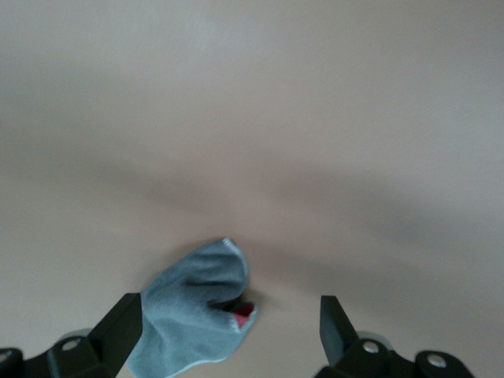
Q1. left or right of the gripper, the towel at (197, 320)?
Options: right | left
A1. left

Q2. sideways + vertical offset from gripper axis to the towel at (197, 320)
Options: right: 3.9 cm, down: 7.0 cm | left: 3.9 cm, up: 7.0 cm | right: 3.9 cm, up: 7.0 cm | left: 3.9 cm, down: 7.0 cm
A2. left: 3.9 cm, down: 7.0 cm

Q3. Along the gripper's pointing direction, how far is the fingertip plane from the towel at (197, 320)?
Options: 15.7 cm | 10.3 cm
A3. 10.3 cm

